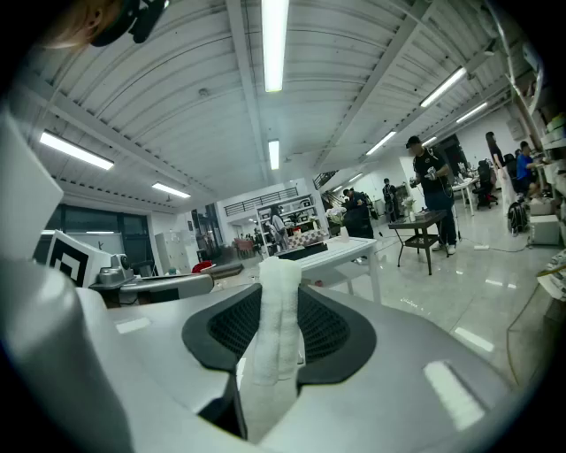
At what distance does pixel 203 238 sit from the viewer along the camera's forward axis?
495.6 cm

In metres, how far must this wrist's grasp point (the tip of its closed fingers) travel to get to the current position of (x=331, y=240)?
1.283

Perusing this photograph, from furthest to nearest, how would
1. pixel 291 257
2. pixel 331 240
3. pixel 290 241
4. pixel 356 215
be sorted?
pixel 290 241 → pixel 356 215 → pixel 331 240 → pixel 291 257

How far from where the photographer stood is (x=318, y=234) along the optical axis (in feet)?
9.018

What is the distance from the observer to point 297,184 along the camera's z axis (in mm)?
4796

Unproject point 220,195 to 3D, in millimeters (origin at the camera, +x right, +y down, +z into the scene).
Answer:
(-2157, -916, 4413)

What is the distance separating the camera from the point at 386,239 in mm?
2889

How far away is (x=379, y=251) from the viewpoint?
7.990ft

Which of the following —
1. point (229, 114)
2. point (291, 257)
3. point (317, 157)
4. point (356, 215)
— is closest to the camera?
point (291, 257)

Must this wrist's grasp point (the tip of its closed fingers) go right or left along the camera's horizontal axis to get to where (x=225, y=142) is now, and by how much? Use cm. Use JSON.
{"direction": "left", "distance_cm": 109.1}

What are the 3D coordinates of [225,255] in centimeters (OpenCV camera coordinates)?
(-231.2, 137.3, 518.8)

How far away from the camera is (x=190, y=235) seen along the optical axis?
4639mm

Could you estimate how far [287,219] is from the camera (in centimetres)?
413.2

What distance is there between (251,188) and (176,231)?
304.5 cm

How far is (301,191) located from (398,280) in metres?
4.006

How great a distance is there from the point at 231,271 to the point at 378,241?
449.6cm

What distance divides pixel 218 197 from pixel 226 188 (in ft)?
1.410

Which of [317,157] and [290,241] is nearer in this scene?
[290,241]

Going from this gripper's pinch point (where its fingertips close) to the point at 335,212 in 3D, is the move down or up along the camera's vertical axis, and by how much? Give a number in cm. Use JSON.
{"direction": "up", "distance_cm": 12.5}

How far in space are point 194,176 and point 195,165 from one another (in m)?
0.486

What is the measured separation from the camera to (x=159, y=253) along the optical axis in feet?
10.539

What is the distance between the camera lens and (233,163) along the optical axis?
3.039 m

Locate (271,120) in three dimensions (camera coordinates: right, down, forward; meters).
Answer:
(-0.194, -1.799, 2.038)

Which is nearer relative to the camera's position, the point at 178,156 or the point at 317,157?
the point at 178,156

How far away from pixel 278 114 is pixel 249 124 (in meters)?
0.515

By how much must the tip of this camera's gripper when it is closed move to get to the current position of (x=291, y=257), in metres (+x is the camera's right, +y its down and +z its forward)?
(0.075, 0.206, 0.837)

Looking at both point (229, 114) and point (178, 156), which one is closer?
point (229, 114)
